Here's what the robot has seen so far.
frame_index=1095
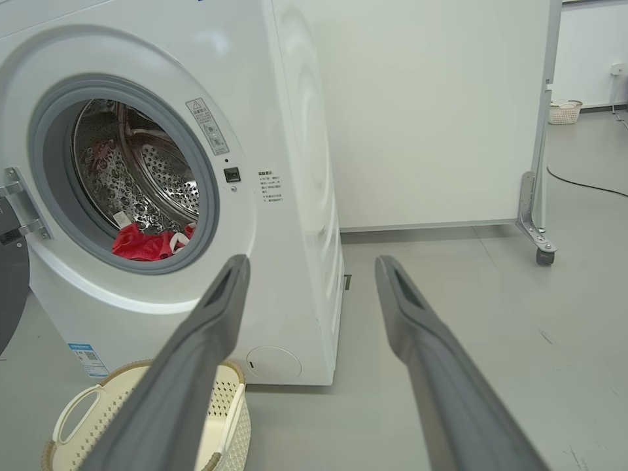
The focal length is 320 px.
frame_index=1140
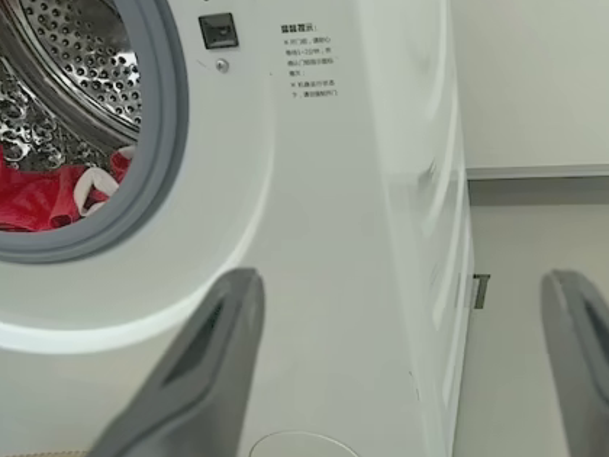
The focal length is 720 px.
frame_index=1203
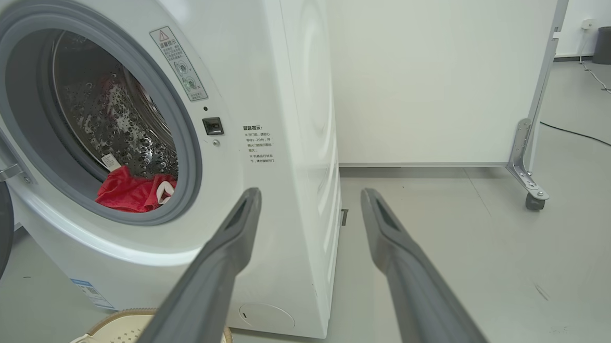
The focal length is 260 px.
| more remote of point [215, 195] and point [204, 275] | Point [215, 195] |
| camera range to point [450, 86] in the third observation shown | 753 millimetres |
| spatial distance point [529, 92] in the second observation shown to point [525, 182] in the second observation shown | 262 millimetres |
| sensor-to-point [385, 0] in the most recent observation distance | 678 millimetres |
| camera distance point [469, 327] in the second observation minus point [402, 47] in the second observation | 384 millimetres |
